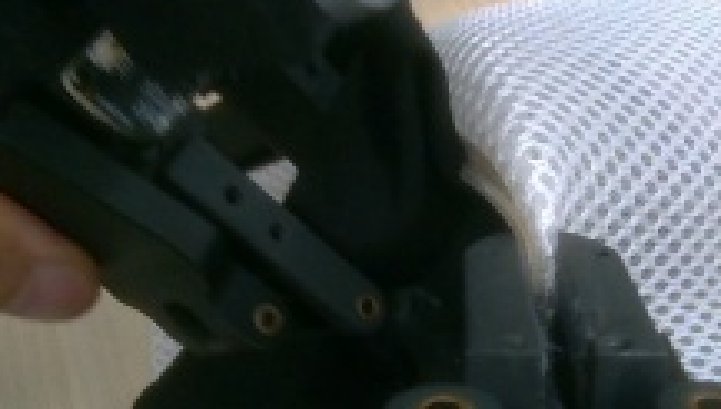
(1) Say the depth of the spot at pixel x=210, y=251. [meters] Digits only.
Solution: 0.095
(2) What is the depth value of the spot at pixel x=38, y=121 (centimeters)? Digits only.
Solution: 8.4
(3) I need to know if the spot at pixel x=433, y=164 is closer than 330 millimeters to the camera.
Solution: Yes
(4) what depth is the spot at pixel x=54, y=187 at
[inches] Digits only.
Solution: 3.4
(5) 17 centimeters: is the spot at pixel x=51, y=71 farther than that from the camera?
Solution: No
